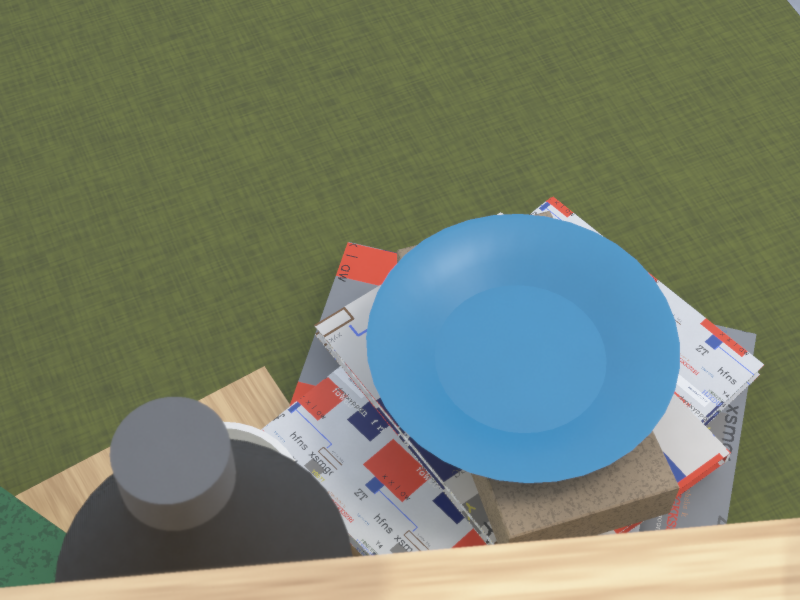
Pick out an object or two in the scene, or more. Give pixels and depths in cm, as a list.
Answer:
- plate (523, 348): 65.3 cm

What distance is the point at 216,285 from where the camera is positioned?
2.480ft

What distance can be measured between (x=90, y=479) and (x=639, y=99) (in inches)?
14.95

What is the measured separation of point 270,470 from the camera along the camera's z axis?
0.40m

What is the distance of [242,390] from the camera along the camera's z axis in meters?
0.72

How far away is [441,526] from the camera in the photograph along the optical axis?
0.65m

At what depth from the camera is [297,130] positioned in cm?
81.4

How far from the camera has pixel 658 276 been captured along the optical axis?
76.1 centimetres

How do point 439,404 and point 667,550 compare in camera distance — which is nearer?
point 667,550

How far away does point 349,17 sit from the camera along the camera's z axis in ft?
2.83

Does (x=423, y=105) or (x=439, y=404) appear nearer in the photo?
(x=439, y=404)

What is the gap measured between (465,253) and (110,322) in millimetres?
199

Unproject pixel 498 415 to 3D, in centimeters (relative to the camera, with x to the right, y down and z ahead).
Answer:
(4.4, 5.1, 63.4)

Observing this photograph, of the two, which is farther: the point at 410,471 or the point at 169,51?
the point at 169,51

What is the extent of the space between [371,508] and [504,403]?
80 millimetres

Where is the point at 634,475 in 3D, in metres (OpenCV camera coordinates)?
(0.103, 0.077, 0.623)

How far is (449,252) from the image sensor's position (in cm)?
66.9

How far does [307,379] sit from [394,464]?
0.224ft
